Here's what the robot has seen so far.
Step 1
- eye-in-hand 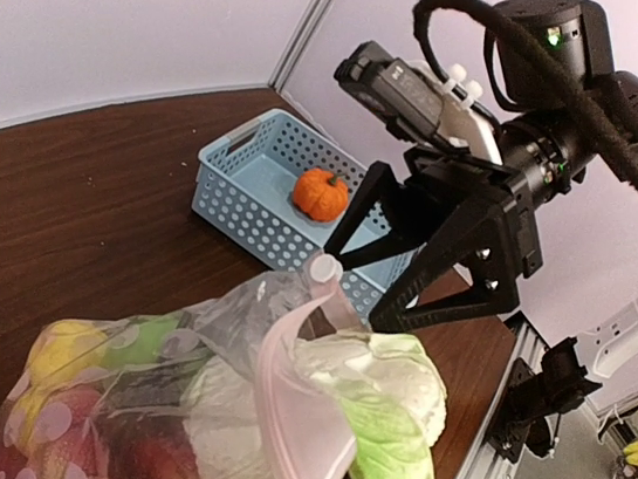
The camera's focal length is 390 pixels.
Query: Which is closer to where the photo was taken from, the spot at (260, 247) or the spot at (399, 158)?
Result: the spot at (260, 247)
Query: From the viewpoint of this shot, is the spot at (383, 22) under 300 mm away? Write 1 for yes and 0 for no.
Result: 0
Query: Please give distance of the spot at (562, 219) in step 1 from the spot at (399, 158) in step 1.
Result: about 327 mm
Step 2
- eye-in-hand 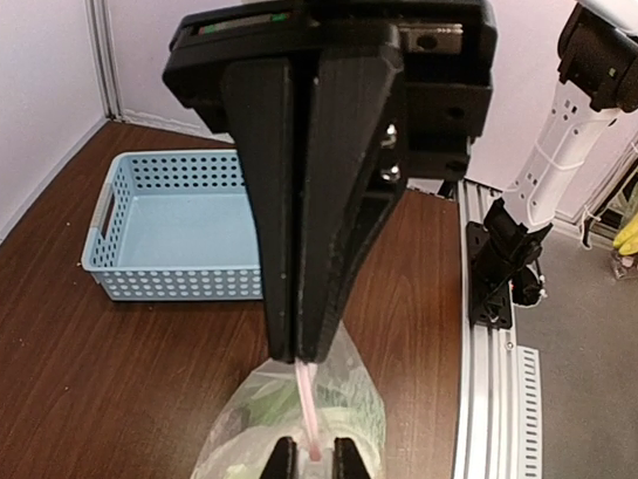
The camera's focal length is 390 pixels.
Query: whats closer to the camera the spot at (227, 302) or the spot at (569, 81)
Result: the spot at (569, 81)
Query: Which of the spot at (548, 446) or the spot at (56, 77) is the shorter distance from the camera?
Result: the spot at (548, 446)
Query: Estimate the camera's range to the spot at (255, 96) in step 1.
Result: about 736 mm
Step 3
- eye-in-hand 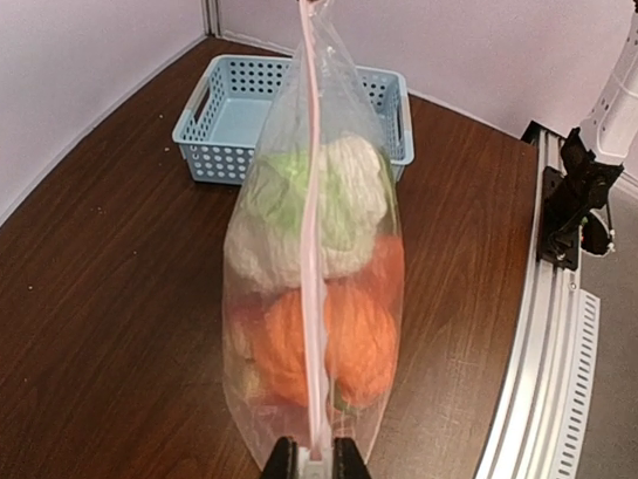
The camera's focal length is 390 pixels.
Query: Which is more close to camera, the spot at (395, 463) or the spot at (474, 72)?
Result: the spot at (395, 463)
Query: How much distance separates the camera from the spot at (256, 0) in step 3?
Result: about 704 mm
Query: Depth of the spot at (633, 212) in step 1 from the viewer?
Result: about 517 mm
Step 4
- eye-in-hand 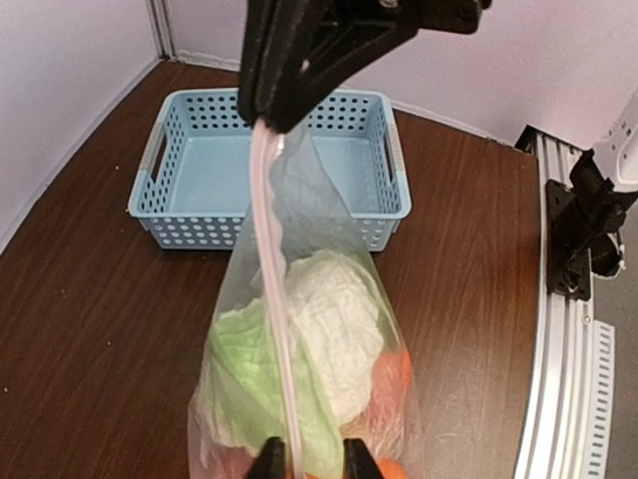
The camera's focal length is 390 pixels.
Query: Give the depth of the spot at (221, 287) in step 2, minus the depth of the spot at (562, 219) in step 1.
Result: -144 mm
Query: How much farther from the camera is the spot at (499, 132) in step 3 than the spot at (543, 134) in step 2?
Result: 263 mm
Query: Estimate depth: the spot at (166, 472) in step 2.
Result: about 341 mm
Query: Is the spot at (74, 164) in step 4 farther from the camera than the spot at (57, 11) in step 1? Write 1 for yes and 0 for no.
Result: 1
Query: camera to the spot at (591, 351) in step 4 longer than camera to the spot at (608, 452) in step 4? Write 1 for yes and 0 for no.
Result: 1
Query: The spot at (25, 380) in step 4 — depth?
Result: about 347 mm
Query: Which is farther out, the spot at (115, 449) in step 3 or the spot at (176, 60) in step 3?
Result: the spot at (176, 60) in step 3
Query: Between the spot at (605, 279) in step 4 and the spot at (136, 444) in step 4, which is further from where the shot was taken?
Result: the spot at (605, 279) in step 4
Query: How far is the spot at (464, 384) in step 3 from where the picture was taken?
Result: about 390 mm
